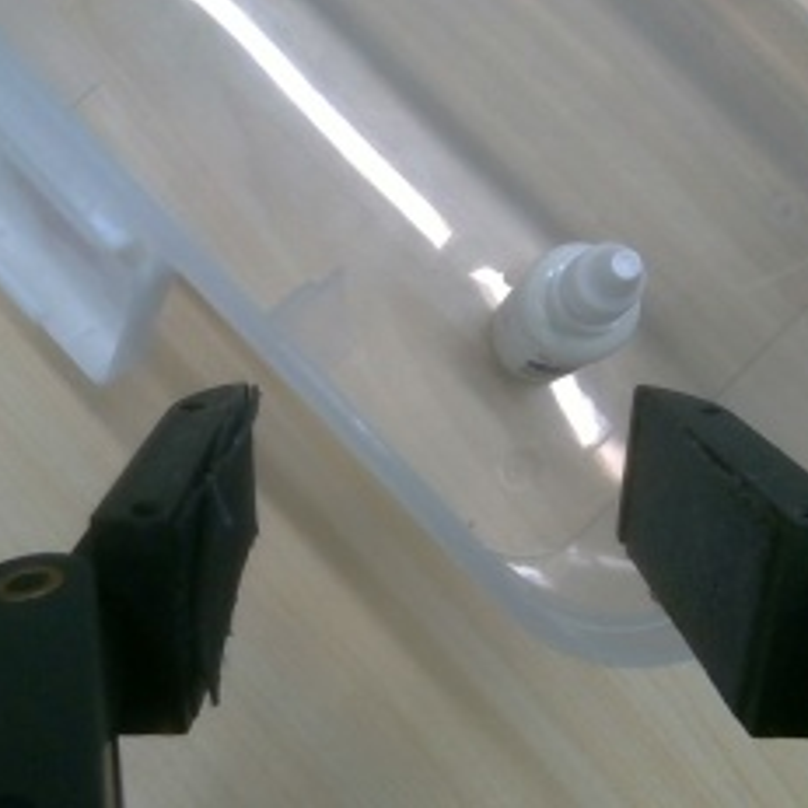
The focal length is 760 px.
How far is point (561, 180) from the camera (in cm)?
24.7
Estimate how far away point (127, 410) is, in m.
0.239
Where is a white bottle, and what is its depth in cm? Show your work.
Position in the image: (568, 309)
Endpoints: (546, 256), (593, 362)
Size in pixels = sqrt((593 - 546)^2 + (362 - 256)^2) = 116 px
Real size ≈ 2.9 cm
Distance = focal length * real size / size in pixels = 760 * 2.9 / 116 = 19.0 cm
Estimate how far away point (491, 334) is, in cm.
24.1
